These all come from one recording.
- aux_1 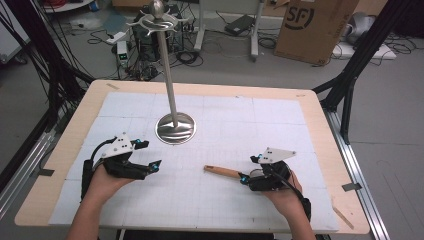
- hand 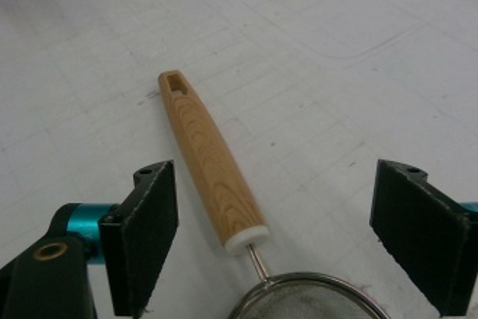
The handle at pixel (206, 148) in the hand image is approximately 0.8 inches in width.
